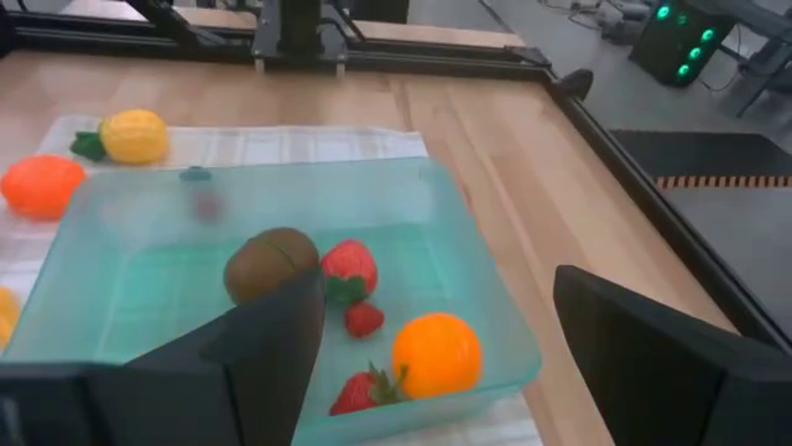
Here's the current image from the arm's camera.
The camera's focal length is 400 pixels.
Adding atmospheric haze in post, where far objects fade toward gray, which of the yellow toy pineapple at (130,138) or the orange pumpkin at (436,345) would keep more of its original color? The orange pumpkin
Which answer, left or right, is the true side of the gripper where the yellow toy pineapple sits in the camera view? Left
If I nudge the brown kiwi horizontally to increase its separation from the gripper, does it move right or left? Left
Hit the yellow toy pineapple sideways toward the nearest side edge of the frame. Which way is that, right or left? Left
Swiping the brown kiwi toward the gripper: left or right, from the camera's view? Right
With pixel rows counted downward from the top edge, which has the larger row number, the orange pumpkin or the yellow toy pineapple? The orange pumpkin
